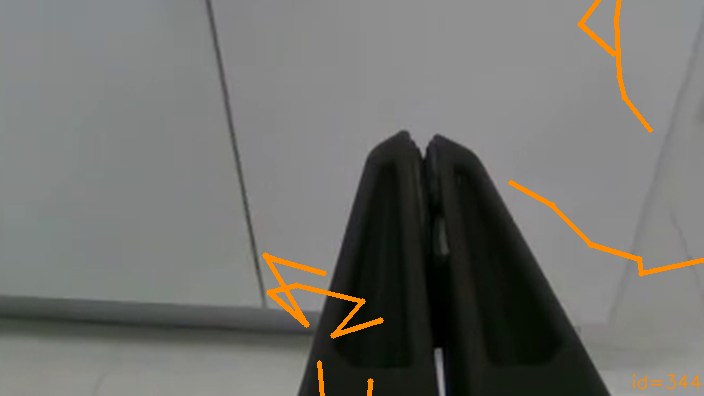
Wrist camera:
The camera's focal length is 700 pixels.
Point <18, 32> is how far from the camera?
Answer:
Estimated at 588 millimetres.
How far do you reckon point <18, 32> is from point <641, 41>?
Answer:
roughly 511 millimetres
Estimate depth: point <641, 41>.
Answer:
Maybe 531 millimetres.
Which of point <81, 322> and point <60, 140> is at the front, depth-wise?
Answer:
That's point <60, 140>.
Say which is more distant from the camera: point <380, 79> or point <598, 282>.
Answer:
Point <598, 282> is the more distant one.
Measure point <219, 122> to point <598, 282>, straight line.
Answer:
414 millimetres
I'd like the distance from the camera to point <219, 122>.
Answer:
624 millimetres.
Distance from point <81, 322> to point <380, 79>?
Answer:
I'd say 563 millimetres.
